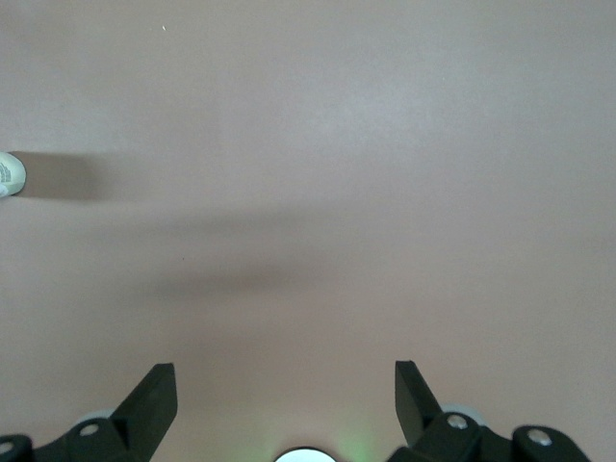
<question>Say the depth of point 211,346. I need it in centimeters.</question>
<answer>67.6 centimeters</answer>
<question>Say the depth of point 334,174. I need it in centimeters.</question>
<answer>60.9 centimeters</answer>
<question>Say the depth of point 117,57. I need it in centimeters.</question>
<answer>57.6 centimeters</answer>
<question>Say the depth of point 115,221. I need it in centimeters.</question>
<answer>63.1 centimeters</answer>
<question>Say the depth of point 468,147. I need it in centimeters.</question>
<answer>59.6 centimeters</answer>
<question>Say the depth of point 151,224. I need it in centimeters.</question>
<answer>63.1 centimeters</answer>
